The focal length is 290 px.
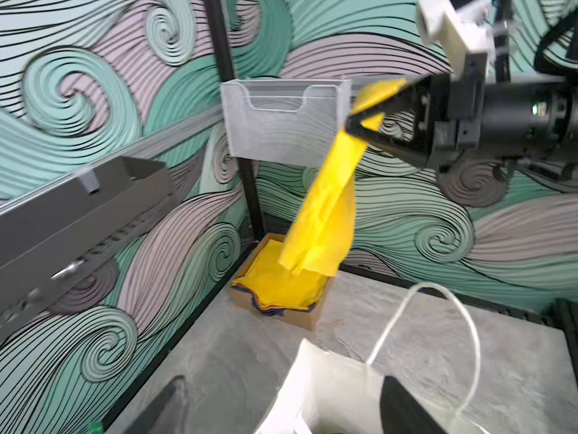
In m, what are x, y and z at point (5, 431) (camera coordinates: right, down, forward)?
(-0.422, 0.298, 0.412)

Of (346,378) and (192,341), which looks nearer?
(346,378)

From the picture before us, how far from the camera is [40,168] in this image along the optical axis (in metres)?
0.404

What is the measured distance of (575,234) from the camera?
542mm

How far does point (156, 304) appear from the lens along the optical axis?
62.7cm

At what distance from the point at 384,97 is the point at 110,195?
0.428m

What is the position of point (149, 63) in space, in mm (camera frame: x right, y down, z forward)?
(-254, -261, 523)

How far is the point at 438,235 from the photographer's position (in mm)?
662

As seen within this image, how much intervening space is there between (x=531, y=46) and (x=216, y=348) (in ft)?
2.437

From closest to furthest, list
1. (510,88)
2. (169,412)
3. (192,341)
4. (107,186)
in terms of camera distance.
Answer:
1. (169,412)
2. (510,88)
3. (107,186)
4. (192,341)

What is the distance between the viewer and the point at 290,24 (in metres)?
0.576

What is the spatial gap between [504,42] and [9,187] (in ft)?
1.874

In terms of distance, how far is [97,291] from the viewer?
0.509m

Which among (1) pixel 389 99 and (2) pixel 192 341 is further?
(2) pixel 192 341

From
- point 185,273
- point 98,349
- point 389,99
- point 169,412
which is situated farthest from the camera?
point 185,273

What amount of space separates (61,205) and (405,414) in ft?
1.589

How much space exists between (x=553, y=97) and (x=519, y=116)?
2.3cm

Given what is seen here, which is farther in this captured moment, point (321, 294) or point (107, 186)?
point (321, 294)

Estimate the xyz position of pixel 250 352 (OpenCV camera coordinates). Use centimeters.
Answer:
(-7.9, 26.3, 59.1)

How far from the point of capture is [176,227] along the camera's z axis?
646 millimetres

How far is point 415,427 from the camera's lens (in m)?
0.070

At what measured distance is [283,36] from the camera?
594mm

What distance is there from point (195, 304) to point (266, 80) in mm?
532
